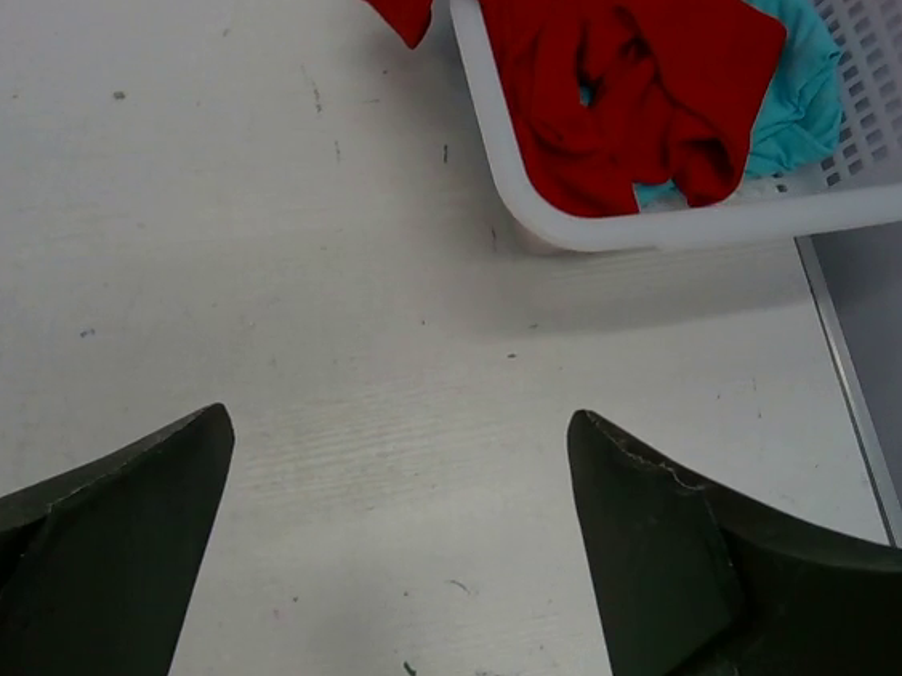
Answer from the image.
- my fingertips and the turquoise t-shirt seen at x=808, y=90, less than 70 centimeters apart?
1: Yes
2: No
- 1
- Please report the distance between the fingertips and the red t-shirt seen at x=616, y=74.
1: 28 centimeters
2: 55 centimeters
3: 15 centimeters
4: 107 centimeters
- 1
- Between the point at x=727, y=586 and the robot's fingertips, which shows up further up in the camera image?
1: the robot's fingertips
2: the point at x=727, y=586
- 1
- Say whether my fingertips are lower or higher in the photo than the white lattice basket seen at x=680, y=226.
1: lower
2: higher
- 1
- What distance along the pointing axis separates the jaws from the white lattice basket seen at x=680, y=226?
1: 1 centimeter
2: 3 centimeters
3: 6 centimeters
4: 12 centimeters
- 4
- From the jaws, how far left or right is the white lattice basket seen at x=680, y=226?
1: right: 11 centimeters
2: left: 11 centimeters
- 1
